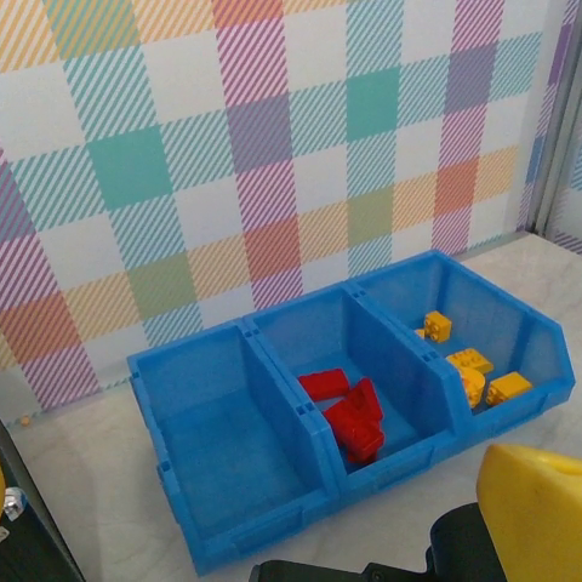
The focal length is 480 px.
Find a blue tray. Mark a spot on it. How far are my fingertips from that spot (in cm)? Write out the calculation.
Where the fingertips would meet: pixel (238, 472), depth ~ 9.3 cm
Blue tray: pixel (254, 467), depth ~ 55.6 cm
Ahead = object depth - fingertip depth = 55.6 - 9.3 = 46.3 cm
Right of the fingertips ~ 2.2 cm
Down from the fingertips ~ 17.0 cm
Straight-line distance = sqrt(ahead**2 + right**2 + down**2) = sqrt(46.3**2 + 2.2**2 + 17.0**2) = 49.4 cm
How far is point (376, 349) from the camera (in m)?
0.60
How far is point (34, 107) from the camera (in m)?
0.51
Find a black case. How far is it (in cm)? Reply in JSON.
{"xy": [29, 551], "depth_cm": 34.1}
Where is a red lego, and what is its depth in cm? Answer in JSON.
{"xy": [323, 384], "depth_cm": 62.3}
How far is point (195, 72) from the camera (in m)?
0.55
